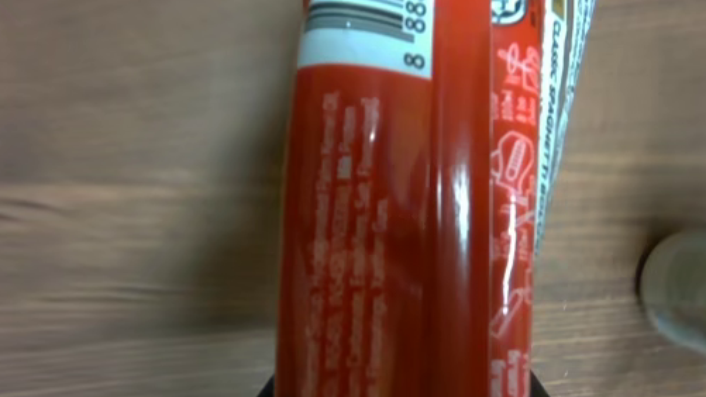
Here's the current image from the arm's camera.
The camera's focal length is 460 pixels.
- point (247, 390) depth from viewpoint: 240 millimetres
- point (175, 265) depth from viewpoint: 237 millimetres
- point (602, 303) depth: 258 millimetres
- range to point (233, 116): 239 millimetres
- depth of point (9, 234): 230 millimetres
